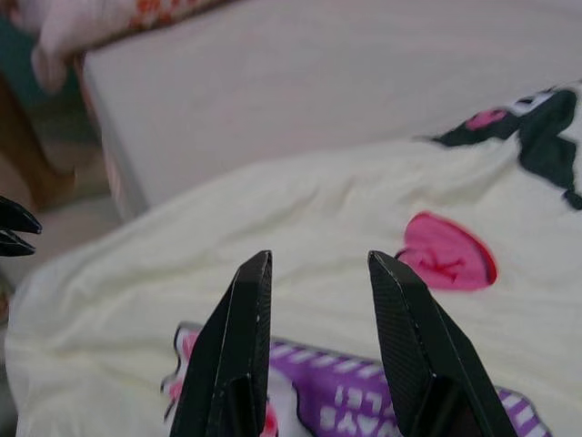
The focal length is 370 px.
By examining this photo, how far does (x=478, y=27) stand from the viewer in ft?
2.66

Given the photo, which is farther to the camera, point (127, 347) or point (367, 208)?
point (367, 208)

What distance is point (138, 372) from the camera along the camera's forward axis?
22.6 cm

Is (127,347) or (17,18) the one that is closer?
(127,347)

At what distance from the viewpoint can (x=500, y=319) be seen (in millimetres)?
248

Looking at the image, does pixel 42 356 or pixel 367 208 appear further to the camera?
pixel 367 208

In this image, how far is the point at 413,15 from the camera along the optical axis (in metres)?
0.85

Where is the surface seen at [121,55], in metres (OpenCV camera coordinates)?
(-0.372, -0.346, 0.809)

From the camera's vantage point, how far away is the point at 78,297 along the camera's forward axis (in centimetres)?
26.2

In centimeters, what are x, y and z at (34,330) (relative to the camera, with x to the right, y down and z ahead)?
(-17.5, 7.9, 25.2)

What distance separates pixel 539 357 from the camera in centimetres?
22.1

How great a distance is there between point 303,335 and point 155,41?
832 millimetres

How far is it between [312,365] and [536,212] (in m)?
0.23

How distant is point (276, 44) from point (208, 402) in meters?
0.84

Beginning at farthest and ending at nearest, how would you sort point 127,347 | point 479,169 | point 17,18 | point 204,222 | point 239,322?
point 17,18 > point 479,169 > point 204,222 > point 127,347 > point 239,322

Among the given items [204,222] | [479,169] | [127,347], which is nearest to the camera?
[127,347]

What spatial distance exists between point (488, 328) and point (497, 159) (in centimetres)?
18.2

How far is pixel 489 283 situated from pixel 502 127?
19.5 centimetres

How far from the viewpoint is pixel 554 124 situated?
14.92 inches

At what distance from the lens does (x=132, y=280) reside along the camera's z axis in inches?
10.50

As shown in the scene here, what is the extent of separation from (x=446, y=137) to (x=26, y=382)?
417mm

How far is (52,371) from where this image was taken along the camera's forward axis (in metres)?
0.23

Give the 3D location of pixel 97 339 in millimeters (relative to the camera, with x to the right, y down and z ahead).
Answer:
(-127, 82, 243)
